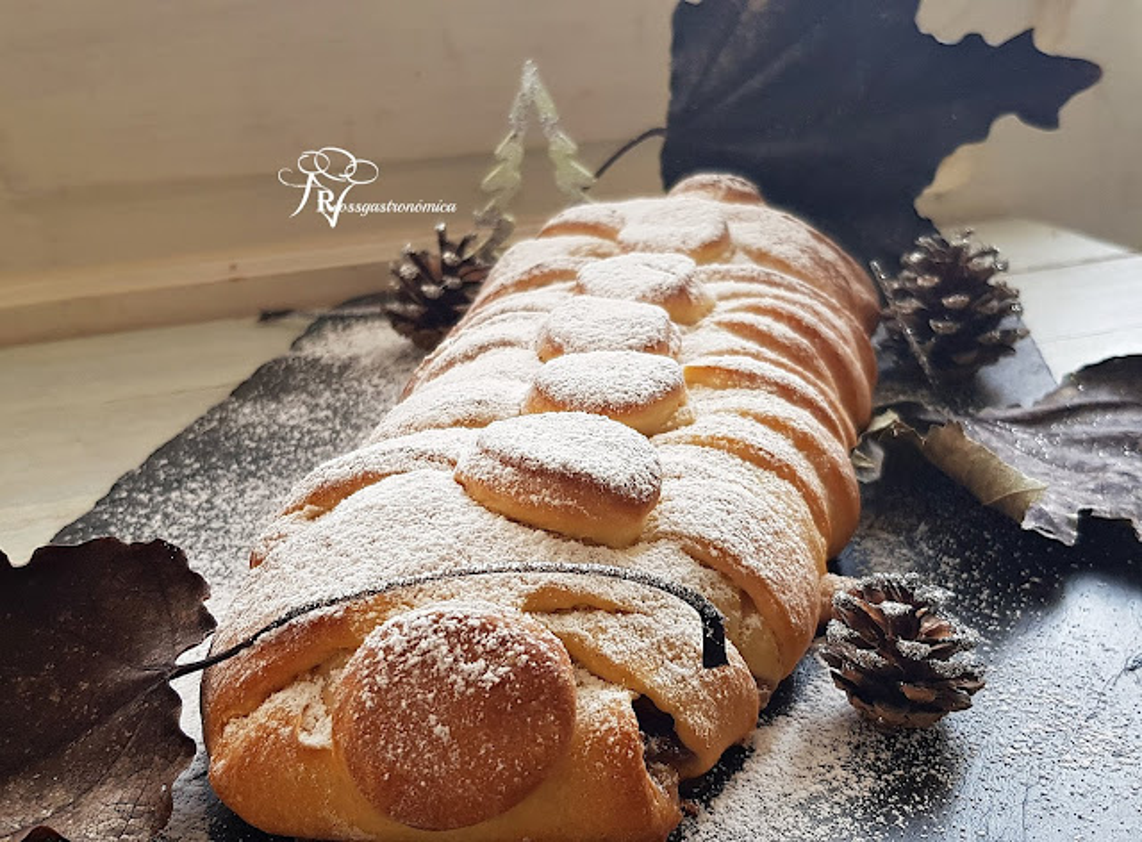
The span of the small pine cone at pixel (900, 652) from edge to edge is 1.6 inches.
